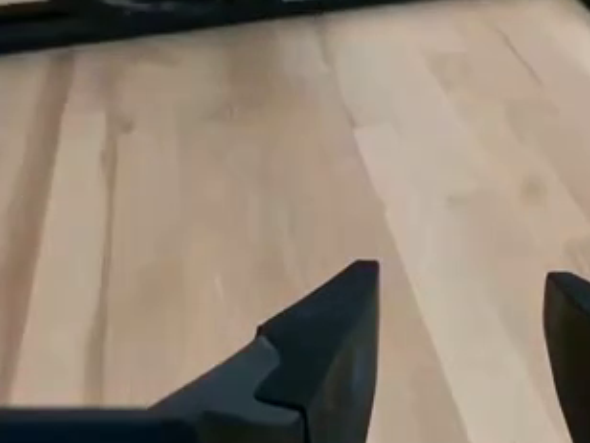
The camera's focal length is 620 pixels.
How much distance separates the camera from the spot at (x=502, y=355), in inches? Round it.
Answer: ~14 in
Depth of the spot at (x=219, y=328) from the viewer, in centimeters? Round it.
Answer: ~40 cm
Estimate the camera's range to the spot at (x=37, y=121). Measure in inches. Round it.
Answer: ~23 in
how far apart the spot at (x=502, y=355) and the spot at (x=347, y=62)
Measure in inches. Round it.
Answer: ~13 in
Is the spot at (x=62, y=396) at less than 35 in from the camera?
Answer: yes
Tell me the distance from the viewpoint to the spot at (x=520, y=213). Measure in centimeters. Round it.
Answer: ~43 cm
